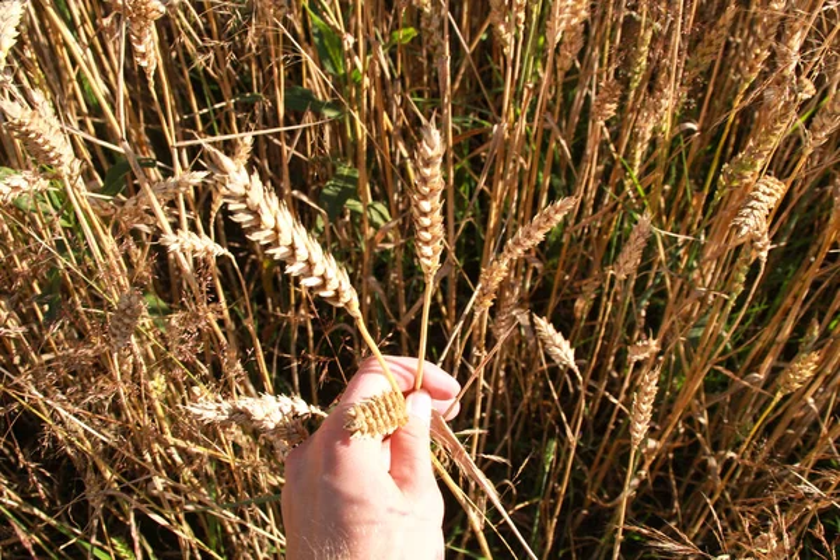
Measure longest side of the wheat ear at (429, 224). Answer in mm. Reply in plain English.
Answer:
The longest measurement of the wheat ear at (429, 224) is around 80 mm.
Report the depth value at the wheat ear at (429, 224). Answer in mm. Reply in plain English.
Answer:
The z-distance from the camera to the wheat ear at (429, 224) is 351 mm.
